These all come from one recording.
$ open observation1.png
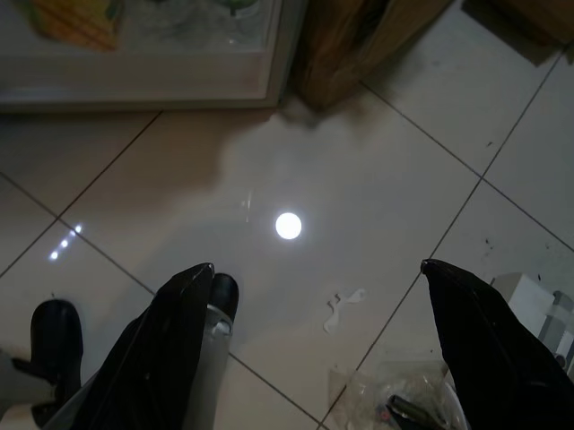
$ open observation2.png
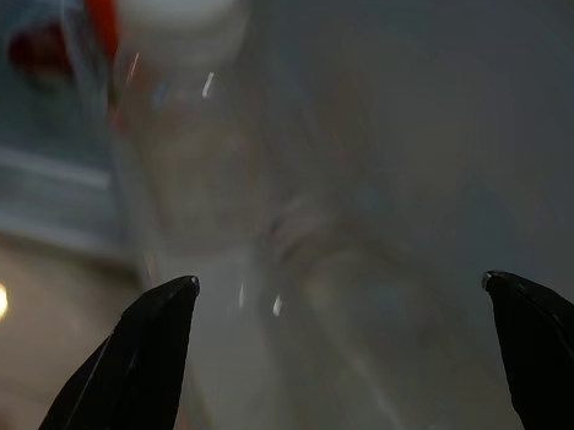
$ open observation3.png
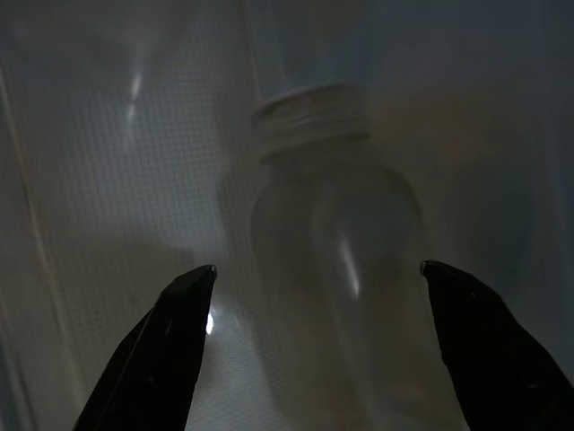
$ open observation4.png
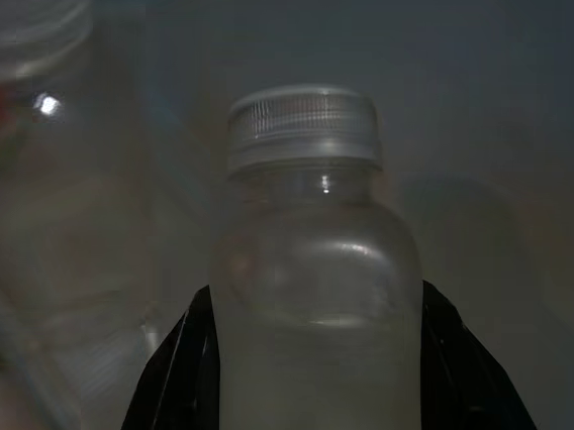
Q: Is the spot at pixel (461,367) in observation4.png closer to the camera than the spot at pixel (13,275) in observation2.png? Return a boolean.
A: true
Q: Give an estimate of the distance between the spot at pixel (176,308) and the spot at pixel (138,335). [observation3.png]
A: 0.9 centimetres
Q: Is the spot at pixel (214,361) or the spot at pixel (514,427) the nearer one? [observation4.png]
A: the spot at pixel (514,427)
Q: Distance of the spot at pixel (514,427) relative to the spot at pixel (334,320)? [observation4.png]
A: 3.4 centimetres
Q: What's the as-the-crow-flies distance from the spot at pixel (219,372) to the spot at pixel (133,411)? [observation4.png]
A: 2.7 centimetres
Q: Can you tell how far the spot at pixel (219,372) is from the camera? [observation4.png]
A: 9.3 centimetres
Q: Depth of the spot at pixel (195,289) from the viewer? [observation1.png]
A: 9.8 centimetres
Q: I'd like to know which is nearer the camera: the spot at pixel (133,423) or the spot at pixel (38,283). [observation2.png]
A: the spot at pixel (133,423)
